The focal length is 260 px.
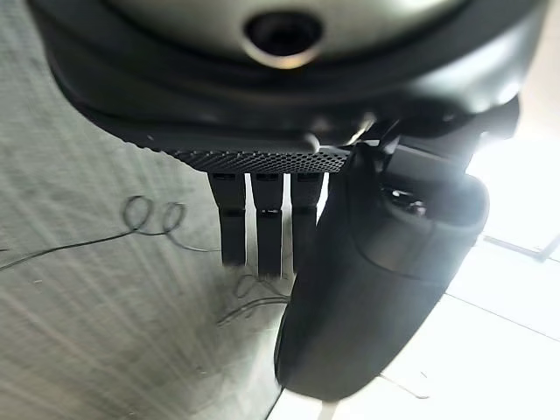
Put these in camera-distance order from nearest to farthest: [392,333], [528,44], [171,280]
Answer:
[528,44] < [392,333] < [171,280]

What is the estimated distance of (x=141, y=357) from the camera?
0.941 m

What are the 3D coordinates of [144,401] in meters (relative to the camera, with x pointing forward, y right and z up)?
(1.037, -0.578, -0.708)

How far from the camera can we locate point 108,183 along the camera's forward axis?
65.5cm

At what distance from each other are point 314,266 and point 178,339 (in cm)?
122.0

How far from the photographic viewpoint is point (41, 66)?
482 mm

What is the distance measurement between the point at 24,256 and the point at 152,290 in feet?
1.216

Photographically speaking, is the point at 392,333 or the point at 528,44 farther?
the point at 392,333

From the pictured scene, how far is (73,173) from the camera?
1.928 feet

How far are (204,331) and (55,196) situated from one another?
0.867 metres

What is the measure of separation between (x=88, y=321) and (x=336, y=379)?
35.59 inches

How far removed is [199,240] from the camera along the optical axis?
98.3 cm

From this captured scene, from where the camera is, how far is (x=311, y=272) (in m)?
0.070

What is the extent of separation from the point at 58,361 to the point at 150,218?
1.438 ft

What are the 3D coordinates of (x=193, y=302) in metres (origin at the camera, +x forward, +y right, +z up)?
(1.090, -0.405, -0.338)

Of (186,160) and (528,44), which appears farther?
(186,160)

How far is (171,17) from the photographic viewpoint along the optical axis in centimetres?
4.2

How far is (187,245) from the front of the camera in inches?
37.28

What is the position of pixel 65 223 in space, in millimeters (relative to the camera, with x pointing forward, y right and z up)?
(608, -521, -8)

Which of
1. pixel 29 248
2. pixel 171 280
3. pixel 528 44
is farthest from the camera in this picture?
pixel 171 280

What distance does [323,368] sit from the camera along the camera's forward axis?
0.248 feet

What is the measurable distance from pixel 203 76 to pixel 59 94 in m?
0.684

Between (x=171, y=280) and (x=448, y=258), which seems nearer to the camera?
(x=448, y=258)
